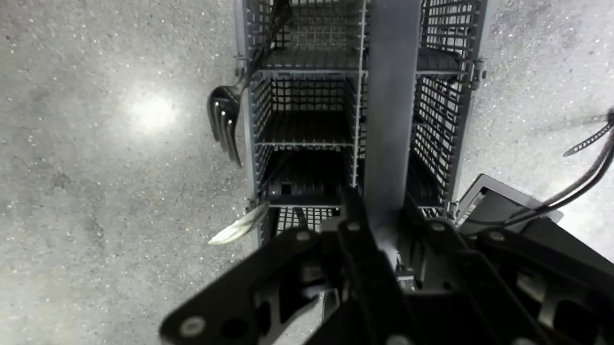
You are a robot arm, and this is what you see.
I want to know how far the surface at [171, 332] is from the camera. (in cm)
7.8
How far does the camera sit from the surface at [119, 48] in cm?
35.2
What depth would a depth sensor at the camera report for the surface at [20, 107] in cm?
37.3
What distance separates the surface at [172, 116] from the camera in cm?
38.3
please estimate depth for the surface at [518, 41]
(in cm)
36.4
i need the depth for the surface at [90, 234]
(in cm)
44.3
